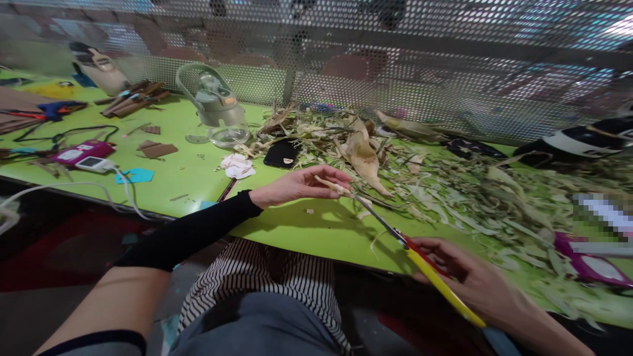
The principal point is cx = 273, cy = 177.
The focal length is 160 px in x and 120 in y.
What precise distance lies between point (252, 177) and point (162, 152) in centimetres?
25.9

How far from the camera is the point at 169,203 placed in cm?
31.6

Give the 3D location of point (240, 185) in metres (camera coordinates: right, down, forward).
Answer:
(-0.075, 0.025, 0.352)

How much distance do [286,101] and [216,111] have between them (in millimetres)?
331

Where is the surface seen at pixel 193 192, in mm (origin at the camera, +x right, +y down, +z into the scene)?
(-171, 44, 334)

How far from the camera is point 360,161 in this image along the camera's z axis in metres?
0.385

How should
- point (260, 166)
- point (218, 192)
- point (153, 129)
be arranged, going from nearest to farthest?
1. point (218, 192)
2. point (260, 166)
3. point (153, 129)

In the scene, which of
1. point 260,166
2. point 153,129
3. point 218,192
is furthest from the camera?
point 153,129

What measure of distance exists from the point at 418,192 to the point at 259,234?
382 millimetres

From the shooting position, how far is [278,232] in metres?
0.287

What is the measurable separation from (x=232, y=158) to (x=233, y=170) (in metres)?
0.044

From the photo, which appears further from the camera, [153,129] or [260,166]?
[153,129]

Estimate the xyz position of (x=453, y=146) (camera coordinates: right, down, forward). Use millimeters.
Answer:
(587, -130, 510)

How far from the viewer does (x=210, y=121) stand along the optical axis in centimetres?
34.9

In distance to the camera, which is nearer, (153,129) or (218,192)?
(218,192)

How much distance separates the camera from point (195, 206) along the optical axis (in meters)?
0.314

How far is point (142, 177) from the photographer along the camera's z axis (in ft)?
1.179

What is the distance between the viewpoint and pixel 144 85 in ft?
1.872

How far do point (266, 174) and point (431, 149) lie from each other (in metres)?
0.544

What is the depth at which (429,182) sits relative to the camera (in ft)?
1.316

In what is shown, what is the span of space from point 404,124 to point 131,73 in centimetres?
108.4

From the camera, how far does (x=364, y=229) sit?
0.984 ft
